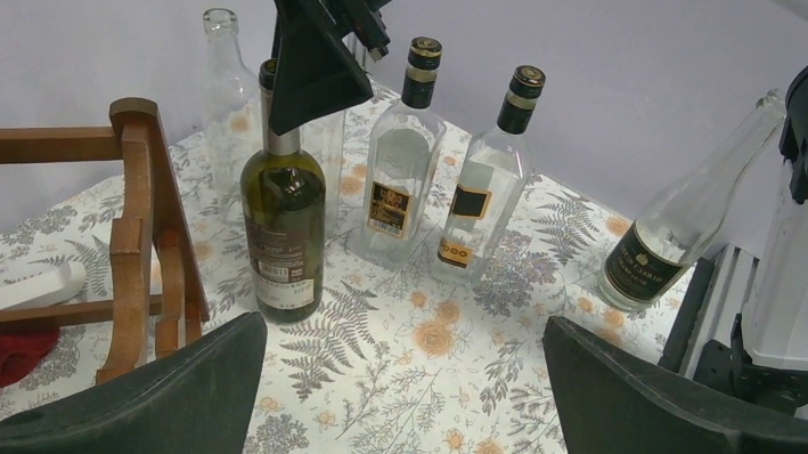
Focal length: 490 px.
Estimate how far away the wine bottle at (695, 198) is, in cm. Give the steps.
Actual size ≈ 6.4 cm
Edges: (676, 181), (721, 222)
Apparent size = √((721 − 676)² + (222 − 181)²) = 61 px
Distance = focal length × actual size ÷ apparent size = 490 × 6.4 ÷ 61 = 51.4 cm
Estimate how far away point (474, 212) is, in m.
0.520
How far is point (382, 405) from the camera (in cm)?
50.8
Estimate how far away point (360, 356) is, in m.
0.539
